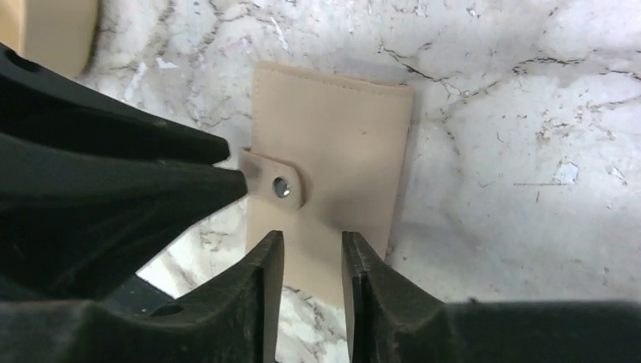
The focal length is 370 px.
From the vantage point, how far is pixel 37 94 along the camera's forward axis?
0.368 feet

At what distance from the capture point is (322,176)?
168mm

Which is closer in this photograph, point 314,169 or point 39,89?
point 39,89

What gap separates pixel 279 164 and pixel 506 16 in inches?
4.23

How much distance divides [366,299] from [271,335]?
38mm

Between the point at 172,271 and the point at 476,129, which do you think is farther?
the point at 172,271

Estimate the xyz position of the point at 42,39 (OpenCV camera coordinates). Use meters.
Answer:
(-0.160, -0.082, 0.219)

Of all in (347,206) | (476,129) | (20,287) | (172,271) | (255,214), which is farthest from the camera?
(172,271)

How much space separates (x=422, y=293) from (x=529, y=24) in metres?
0.095

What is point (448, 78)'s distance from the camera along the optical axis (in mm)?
137

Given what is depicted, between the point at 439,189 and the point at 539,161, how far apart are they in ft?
0.124

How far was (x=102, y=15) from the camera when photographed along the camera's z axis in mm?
241

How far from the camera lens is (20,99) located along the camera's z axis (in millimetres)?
111

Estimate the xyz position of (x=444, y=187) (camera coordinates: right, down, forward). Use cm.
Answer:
(5.0, 0.3, 14.9)

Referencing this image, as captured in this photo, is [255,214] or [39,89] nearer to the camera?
[39,89]

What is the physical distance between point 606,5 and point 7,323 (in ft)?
0.490

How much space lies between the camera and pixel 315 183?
0.171 metres

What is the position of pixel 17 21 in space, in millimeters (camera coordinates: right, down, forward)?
(-225, -119, 284)

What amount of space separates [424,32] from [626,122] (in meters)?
0.072

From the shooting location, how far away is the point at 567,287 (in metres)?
0.133

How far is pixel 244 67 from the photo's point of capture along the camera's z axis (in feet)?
0.618

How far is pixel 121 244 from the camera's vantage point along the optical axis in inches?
5.35

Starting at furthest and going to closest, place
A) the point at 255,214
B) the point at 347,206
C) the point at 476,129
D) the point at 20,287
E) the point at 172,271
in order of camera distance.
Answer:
the point at 172,271
the point at 255,214
the point at 347,206
the point at 476,129
the point at 20,287
